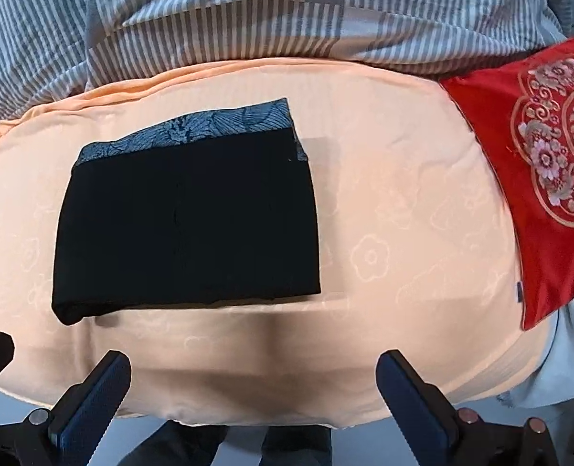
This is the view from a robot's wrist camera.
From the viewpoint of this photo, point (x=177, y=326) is 0.28 meters away.
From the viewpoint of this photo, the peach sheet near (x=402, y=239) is 0.30 meters away.
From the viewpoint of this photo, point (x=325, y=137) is 0.35 meters away.
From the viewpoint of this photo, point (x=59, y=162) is 0.36 meters away.
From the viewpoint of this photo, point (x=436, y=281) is 0.28 meters away.
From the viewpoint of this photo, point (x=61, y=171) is 0.36 meters away.
